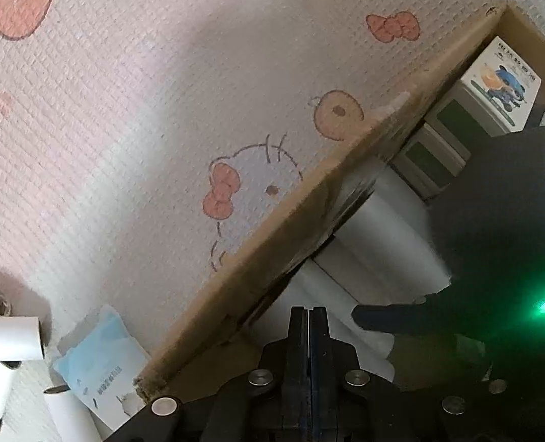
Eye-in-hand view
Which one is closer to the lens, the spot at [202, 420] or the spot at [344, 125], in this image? the spot at [202, 420]
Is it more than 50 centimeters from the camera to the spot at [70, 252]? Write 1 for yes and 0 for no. 0
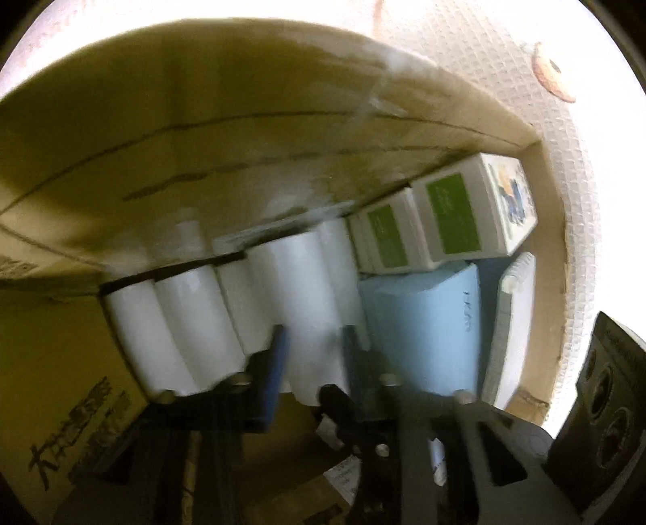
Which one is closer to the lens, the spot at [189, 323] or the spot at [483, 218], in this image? the spot at [483, 218]
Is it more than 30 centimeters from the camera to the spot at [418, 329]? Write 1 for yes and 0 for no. 0
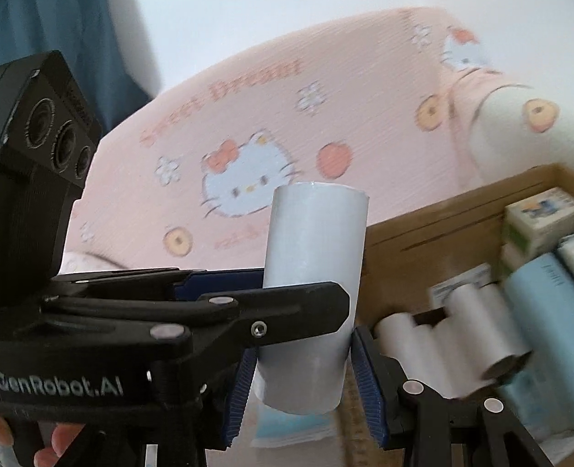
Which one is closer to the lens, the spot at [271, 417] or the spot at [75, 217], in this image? the spot at [271, 417]
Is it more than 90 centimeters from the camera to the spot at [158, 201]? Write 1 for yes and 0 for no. 0
